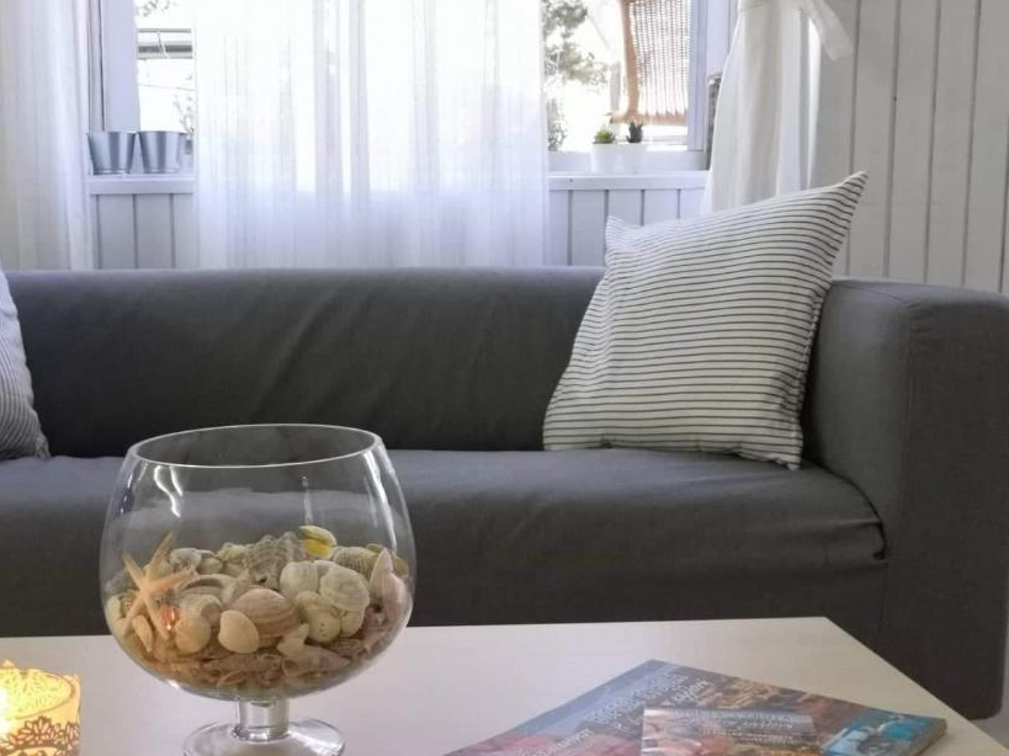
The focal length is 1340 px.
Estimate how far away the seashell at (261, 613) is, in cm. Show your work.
Edge pixels: (248, 590), (285, 635)
True size ~ 3.4 cm
Apparent size = sqrt((285 - 248)**2 + (635 - 590)**2) = 58 px
Depth = focal length * true size / apparent size = 1340 * 3.4 / 58 = 78.6 cm
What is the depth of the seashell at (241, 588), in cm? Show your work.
Edge pixels: (222, 602), (251, 577)
True size ~ 2.3 cm
Apparent size = sqrt((251 - 222)**2 + (602 - 577)**2) = 38 px
Depth = focal length * true size / apparent size = 1340 * 2.3 / 38 = 81.1 cm
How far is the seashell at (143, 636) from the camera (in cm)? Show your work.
Edge pixels: (135, 616), (153, 650)
True size ~ 2.3 cm
Apparent size = sqrt((153 - 135)**2 + (650 - 616)**2) = 38 px
Depth = focal length * true size / apparent size = 1340 * 2.3 / 38 = 81.1 cm
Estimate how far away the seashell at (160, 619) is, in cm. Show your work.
Edge pixels: (162, 603), (162, 640)
True size ~ 2.2 cm
Apparent size = 640 - 603 = 37 px
Depth = focal length * true size / apparent size = 1340 * 2.2 / 37 = 79.7 cm
